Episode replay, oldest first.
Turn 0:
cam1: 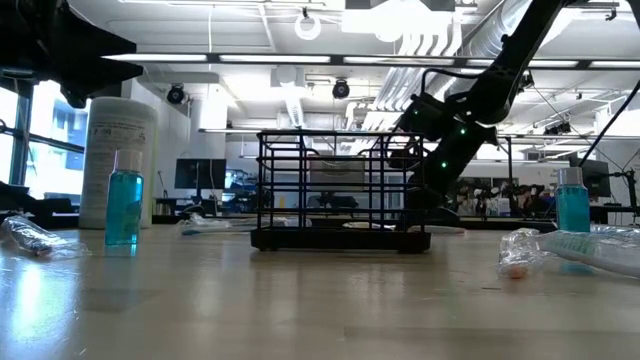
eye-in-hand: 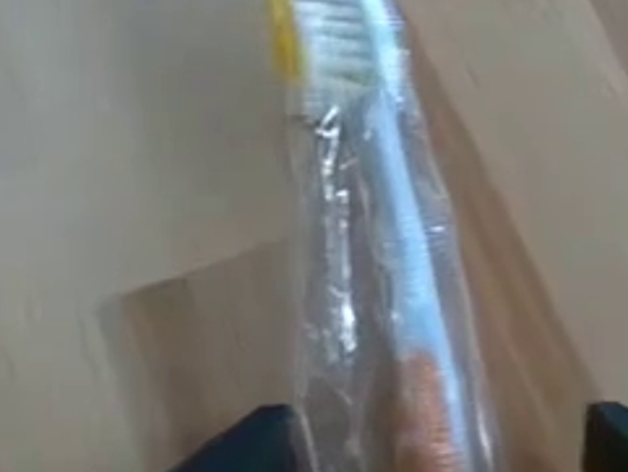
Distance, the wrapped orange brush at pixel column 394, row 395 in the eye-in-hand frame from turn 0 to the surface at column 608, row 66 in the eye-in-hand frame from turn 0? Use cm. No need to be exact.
About 6 centimetres, straight-line.
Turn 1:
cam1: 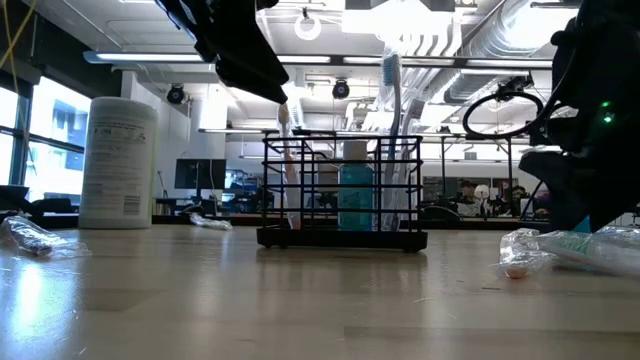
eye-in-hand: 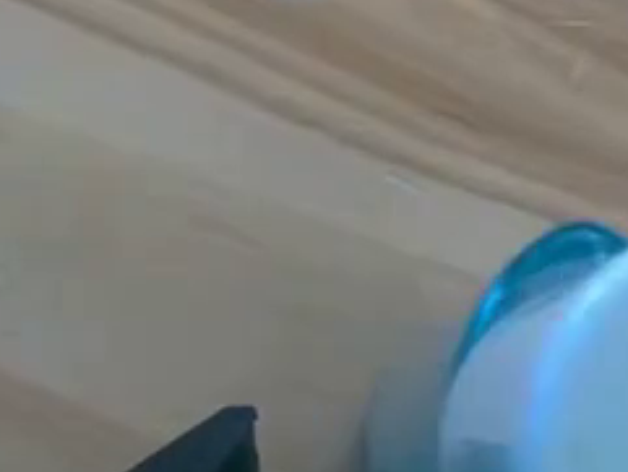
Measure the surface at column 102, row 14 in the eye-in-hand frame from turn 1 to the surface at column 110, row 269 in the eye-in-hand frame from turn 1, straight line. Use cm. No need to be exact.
~4 centimetres
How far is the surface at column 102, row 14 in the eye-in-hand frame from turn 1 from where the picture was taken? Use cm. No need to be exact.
The depth is 13 centimetres.
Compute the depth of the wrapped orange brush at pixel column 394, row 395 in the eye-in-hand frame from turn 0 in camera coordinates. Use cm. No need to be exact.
It's about 10 centimetres away.
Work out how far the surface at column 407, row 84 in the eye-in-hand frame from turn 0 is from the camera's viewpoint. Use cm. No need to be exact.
12 centimetres, roughly.
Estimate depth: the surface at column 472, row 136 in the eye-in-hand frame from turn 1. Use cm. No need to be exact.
Looks like 13 centimetres.
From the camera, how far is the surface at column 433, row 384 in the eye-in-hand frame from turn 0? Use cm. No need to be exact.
It's roughly 10 centimetres from the lens.
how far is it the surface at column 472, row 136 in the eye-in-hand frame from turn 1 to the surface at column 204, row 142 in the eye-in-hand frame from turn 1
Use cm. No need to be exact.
approx 4 centimetres
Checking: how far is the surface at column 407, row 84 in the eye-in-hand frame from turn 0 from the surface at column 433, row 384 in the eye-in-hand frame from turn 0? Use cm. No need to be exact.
Roughly 4 centimetres.
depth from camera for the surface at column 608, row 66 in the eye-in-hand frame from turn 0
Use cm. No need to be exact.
About 12 centimetres from the camera.
